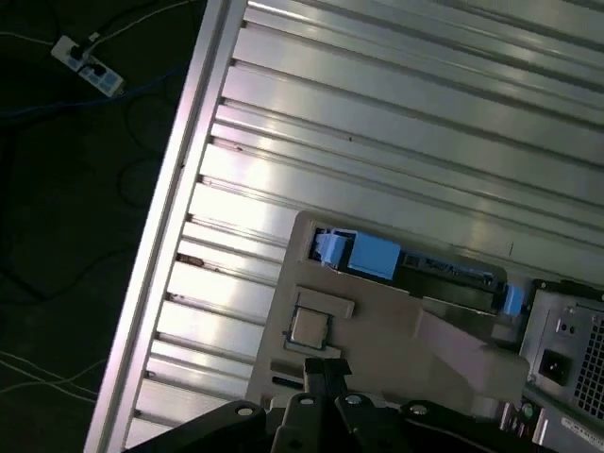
Compare the depth of the disk at 444,276 and the spot at pixel 126,249. Which is farther?
A. the spot at pixel 126,249
B. the disk at 444,276
Answer: A. the spot at pixel 126,249
quick q: the spot at pixel 54,386 under 60 cm from the cam?
A. No
B. Yes
Answer: A. No
How far away from the viewer does the spot at pixel 522,368 sit?
A. 156.0 cm
B. 22.7 cm
C. 43.2 cm
D. 82.1 cm
Answer: B. 22.7 cm
